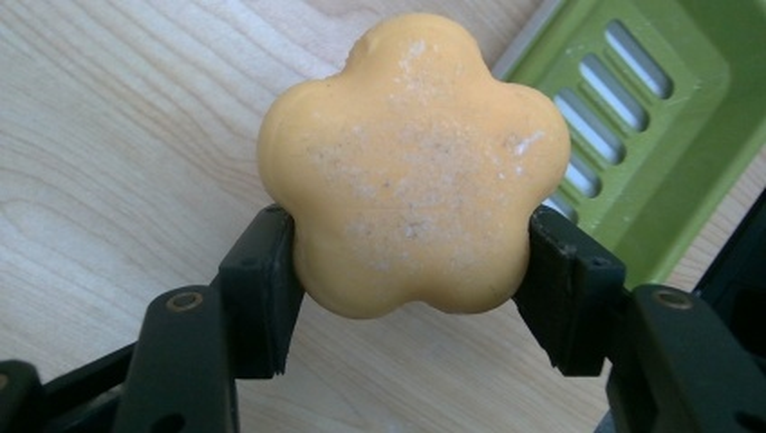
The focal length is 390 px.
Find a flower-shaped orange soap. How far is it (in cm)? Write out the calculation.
Position in the image: (411, 166)
Edges: (297, 269), (537, 90)
Size in pixels = sqrt((537 - 297)**2 + (269 - 90)**2) = 299 px
Physical size ~ 6.0 cm
Distance from the camera = focal length * physical size / size in pixels = 390 * 6.0 / 299 = 7.8 cm
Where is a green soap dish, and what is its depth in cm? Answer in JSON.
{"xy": [687, 118], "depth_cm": 16.8}
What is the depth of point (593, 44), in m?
0.158
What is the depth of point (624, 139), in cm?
16.6
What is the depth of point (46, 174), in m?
0.129
